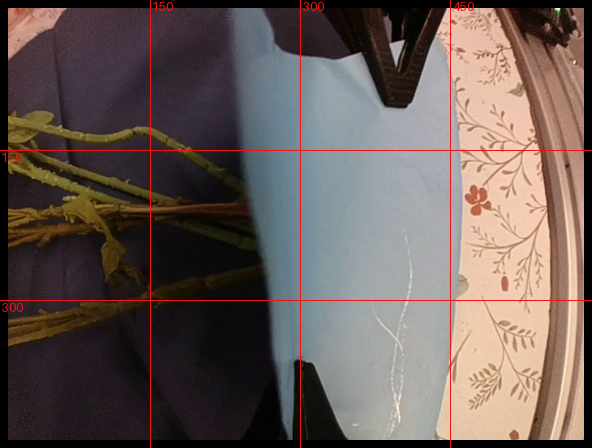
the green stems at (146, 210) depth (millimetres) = 122
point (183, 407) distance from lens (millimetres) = 117
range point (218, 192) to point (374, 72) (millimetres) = 97
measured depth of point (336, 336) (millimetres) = 126
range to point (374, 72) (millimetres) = 130
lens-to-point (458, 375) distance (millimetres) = 122
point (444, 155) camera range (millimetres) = 159
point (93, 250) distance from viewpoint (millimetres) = 141
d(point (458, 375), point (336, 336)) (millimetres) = 67
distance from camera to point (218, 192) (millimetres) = 151
